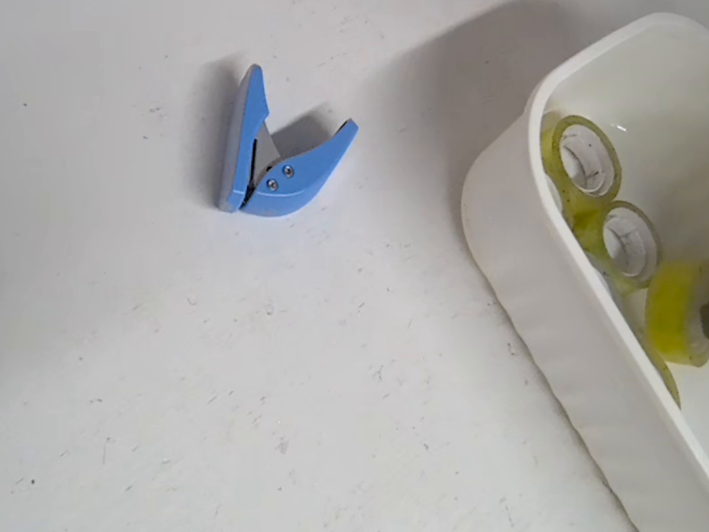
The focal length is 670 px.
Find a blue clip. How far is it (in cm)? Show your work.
Position in the image: (274, 185)
Opposite edges: (231, 132), (322, 185)
Span in pixels = sqrt((322 - 231)**2 + (185 - 132)**2) = 105 px
Actual span ~ 4.1 cm
Distance = focal length * actual span / span in pixels = 670 * 4.1 / 105 = 26.2 cm
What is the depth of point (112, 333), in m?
0.25
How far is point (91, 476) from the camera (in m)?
0.23
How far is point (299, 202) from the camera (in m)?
0.28
